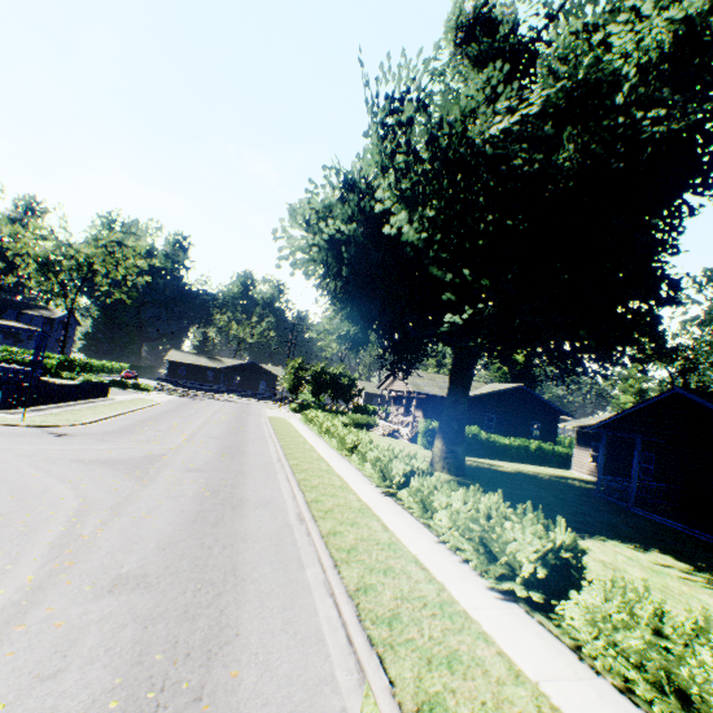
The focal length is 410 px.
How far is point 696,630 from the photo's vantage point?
4.97m

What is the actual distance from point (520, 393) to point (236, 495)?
32.3 m

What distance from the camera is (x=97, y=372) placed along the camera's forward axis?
69547mm

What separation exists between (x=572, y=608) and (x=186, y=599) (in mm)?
5992

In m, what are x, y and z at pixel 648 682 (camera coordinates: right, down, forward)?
(3.79, 4.23, 4.95)

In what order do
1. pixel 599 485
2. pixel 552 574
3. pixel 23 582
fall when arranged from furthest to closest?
pixel 599 485 → pixel 552 574 → pixel 23 582

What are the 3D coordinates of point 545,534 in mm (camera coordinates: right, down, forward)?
(3764, 3566, 7883)

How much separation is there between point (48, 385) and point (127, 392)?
68.8ft

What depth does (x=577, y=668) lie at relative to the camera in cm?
535

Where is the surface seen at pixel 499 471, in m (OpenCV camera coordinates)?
(9.22, 7.42, 25.76)

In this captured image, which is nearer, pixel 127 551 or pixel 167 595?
pixel 167 595

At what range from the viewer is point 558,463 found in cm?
3388

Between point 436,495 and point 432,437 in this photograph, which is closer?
point 436,495

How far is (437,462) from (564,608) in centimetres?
1514

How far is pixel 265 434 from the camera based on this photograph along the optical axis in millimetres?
26250

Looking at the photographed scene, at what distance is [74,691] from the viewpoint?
13.4ft

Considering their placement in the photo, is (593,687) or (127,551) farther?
(127,551)

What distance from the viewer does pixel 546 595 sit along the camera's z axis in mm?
7092

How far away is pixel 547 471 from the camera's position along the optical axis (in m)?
30.0

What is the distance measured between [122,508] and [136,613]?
14.8 feet

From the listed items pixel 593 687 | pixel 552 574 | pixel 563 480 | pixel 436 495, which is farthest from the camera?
pixel 563 480

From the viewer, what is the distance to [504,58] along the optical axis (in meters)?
15.8

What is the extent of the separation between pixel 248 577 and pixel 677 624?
6.46m
